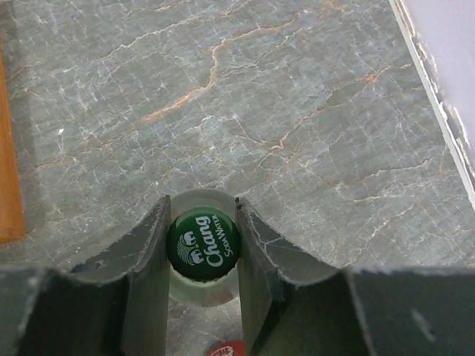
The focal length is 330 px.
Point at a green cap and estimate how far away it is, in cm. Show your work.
Location: (203, 240)
Endpoints: (203, 207), (203, 280)
Apparent span = 280 - 207 = 73 px
True span ≈ 2.5 cm
Distance from the camera = focal length · true span / apparent span = 330 · 2.5 / 73 = 11.3 cm
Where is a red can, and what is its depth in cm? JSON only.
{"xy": [228, 354], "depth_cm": 23.6}
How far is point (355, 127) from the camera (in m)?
0.32
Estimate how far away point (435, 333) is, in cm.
3.0
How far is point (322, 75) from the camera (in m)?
0.33
